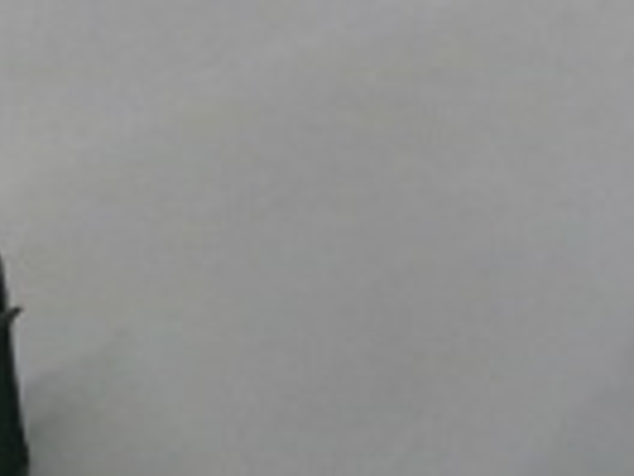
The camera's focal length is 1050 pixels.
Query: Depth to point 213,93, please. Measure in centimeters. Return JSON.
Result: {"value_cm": 12.9}
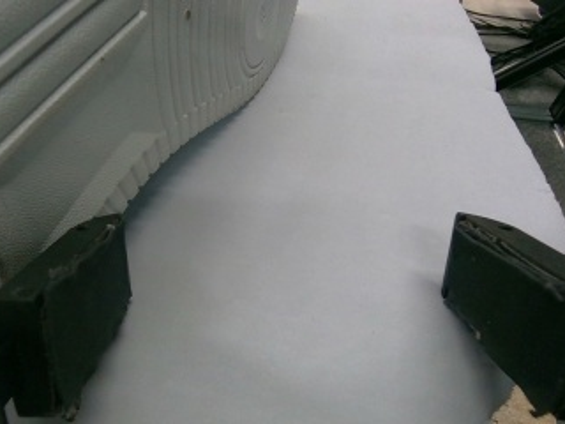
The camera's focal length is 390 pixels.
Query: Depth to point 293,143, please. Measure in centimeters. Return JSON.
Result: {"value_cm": 14.1}
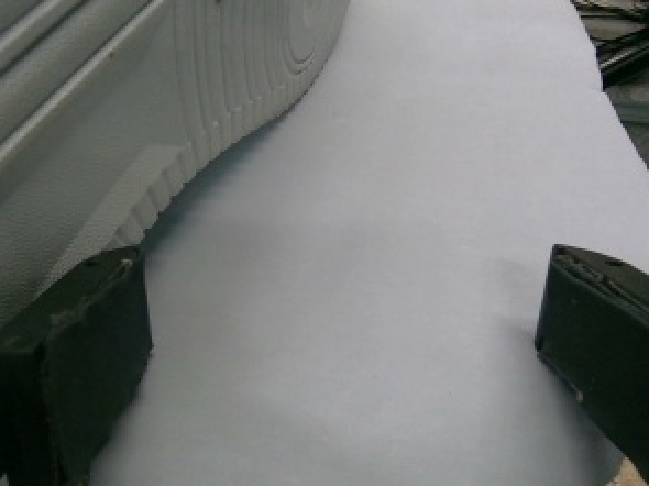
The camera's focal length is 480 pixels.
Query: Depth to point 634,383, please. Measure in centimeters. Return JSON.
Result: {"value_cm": 7.1}
